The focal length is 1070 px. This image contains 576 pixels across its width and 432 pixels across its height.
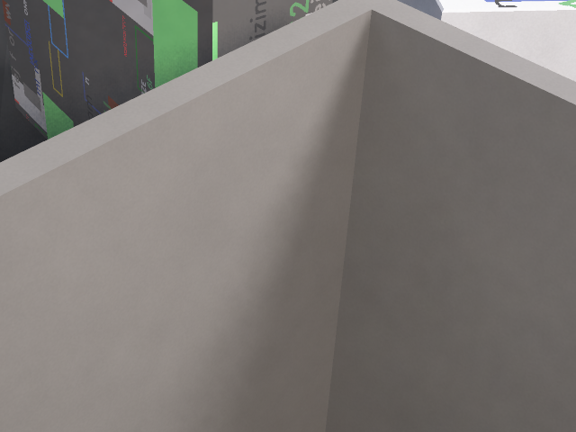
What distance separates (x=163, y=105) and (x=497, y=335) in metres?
0.13

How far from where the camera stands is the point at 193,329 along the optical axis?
1.028 ft

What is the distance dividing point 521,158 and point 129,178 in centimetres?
10.7

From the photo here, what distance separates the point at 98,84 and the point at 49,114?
0.08 meters

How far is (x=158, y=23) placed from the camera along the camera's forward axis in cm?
46.2

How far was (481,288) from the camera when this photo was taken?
1.065 feet

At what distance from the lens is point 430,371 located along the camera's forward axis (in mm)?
359

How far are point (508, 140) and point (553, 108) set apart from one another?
0.02 metres

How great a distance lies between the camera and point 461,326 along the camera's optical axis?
338 mm

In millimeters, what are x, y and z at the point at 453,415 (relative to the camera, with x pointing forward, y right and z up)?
(361, 56, -67)

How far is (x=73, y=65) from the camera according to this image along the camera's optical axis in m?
0.55

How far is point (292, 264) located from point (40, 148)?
115 millimetres

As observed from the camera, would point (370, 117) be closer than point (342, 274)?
Yes

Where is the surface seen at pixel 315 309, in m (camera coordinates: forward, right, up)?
(0.366, 0.009, -0.032)

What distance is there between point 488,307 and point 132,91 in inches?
9.49

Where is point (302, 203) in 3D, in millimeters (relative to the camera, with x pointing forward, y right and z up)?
(327, 5, 4)

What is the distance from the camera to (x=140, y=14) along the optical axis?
47.3 cm

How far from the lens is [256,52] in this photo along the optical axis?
0.28 meters

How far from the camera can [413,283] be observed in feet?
1.13
